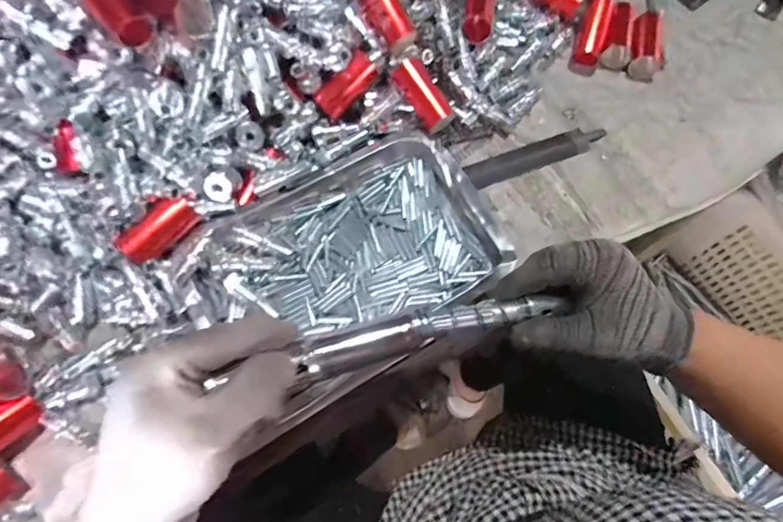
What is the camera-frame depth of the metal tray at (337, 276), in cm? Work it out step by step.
Opposite edges: (201, 308), (463, 173)
Actual size across the line of sight ~ 25.3 cm
Size in pixels = sqrt((463 - 201)**2 + (308 - 173)**2) = 295 px
Focal length ~ 460 px
Depth = focal length * actual size / size in pixels = 460 * 25.3 / 295 = 39.5 cm
